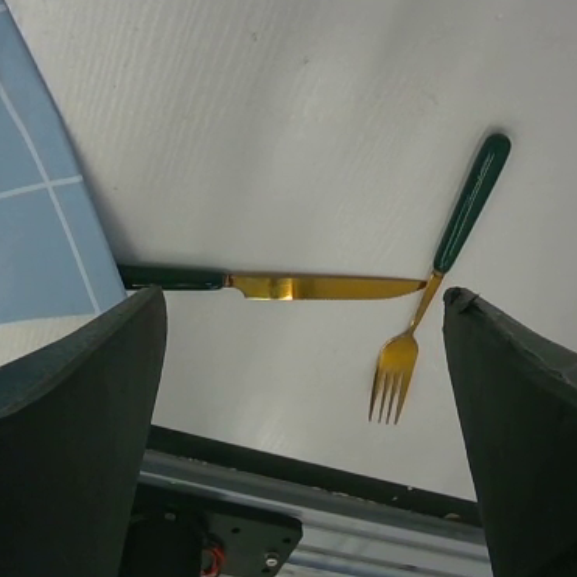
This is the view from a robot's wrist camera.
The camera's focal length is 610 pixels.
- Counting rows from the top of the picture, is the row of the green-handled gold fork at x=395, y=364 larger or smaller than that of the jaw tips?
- larger
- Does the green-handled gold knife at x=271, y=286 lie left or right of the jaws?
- left
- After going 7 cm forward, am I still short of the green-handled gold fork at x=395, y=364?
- yep
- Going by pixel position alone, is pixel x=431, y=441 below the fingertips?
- yep
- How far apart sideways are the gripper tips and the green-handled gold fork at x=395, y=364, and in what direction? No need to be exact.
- right by 5 cm
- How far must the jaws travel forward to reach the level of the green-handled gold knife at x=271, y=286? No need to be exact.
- 11 cm
